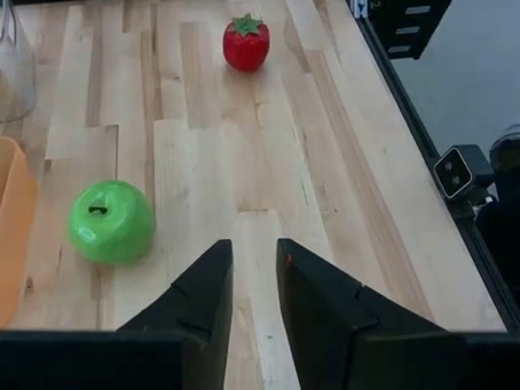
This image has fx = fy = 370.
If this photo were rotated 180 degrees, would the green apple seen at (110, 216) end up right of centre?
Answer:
yes
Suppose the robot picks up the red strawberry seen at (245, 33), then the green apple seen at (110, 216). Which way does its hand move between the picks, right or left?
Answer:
left
